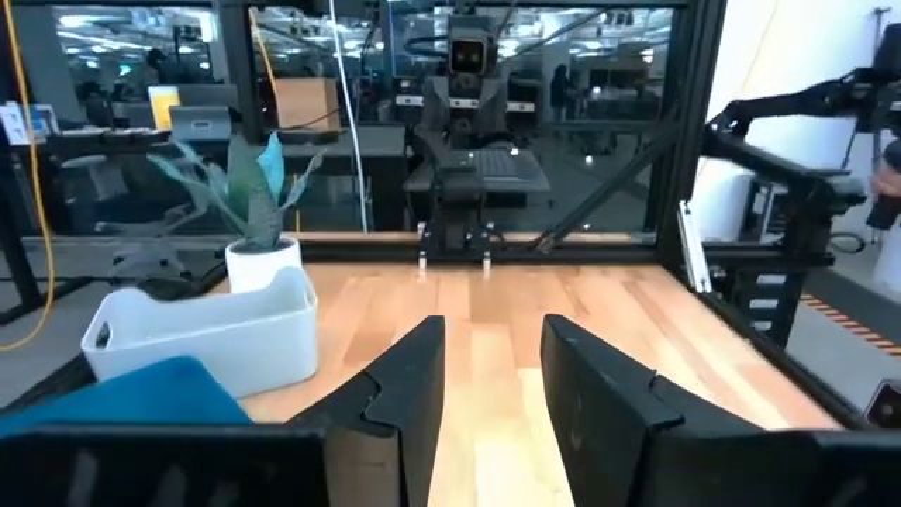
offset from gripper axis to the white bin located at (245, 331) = left: 200 mm; down: 147 mm
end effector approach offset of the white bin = 266 mm
